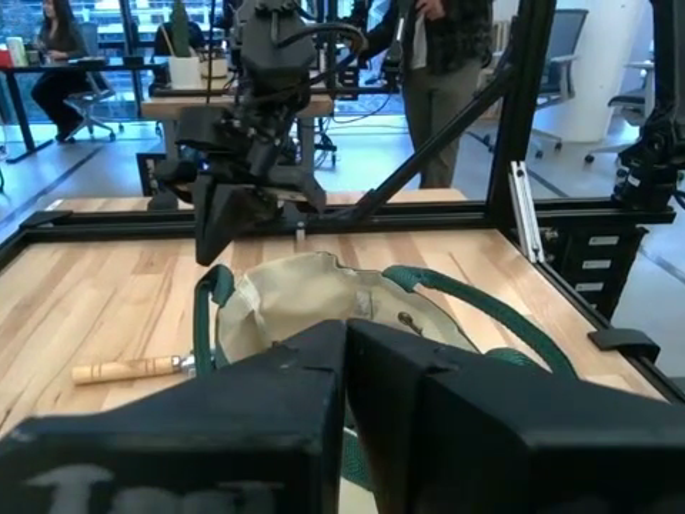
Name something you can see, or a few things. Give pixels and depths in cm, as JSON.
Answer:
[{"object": "seated person", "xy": [57, 57], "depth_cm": 338.7}]

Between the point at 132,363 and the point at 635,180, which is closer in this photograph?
the point at 132,363

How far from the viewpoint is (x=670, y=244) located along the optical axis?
267.2 cm

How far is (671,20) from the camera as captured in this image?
69.5cm

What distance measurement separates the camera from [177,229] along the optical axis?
691 millimetres

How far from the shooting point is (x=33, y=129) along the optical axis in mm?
3808

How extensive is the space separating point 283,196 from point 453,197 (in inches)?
18.52

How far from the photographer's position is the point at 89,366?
0.41 meters

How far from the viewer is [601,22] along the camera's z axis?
3.49 metres

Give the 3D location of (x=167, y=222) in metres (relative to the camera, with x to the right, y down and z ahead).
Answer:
(-0.276, -0.055, 0.708)

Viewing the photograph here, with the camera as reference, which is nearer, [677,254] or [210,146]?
[210,146]

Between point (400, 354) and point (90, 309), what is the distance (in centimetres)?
54.2

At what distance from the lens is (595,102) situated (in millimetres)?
3712

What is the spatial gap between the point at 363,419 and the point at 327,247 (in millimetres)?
594

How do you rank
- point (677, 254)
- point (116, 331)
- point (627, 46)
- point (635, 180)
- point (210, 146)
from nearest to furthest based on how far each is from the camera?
point (210, 146)
point (116, 331)
point (635, 180)
point (677, 254)
point (627, 46)

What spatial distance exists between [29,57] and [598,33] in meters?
4.31

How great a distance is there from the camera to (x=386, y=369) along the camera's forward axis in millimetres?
75

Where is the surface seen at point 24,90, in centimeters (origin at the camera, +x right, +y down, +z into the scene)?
(-266.9, -140.2, 365.0)
